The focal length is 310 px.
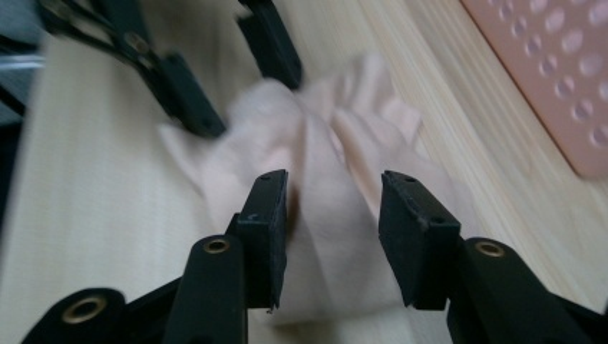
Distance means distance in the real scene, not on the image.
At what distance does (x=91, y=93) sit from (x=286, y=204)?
0.140 meters

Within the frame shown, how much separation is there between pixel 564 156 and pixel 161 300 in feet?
0.655

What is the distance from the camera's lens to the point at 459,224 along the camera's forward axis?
0.218ft

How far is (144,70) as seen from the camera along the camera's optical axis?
0.116 metres

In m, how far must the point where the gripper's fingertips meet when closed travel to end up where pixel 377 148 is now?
0.024

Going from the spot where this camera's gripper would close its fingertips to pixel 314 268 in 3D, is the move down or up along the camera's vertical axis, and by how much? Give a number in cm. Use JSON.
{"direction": "down", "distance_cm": 2.2}

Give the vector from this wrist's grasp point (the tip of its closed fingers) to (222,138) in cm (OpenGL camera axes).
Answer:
(-4.2, 2.0, -1.6)

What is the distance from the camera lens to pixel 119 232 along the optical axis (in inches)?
5.15

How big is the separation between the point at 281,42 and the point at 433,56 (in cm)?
10.5

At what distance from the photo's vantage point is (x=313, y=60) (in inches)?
7.31

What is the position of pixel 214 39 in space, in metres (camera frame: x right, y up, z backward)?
(-0.054, 0.080, -0.187)

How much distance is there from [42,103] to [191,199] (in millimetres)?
97

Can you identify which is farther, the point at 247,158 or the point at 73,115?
the point at 73,115

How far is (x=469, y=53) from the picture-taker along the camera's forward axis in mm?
198

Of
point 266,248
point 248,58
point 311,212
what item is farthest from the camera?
point 248,58

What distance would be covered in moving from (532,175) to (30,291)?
0.229 meters

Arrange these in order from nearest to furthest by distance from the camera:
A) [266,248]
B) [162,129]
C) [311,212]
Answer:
[266,248] < [311,212] < [162,129]

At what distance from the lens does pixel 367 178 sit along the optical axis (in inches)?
4.29

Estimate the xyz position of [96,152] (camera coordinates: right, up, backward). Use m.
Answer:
(-0.098, 0.009, -0.147)

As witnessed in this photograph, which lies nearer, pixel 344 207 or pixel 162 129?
pixel 344 207

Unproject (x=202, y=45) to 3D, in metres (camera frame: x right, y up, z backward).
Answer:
(-0.060, 0.075, -0.185)

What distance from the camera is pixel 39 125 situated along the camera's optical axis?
0.497ft

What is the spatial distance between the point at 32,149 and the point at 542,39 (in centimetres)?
26.2

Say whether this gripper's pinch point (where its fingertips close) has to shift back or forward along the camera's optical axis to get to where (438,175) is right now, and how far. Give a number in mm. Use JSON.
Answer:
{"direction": "forward", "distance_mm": 23}

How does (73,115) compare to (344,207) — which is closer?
(344,207)

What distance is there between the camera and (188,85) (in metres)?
0.120

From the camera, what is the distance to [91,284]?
121 mm
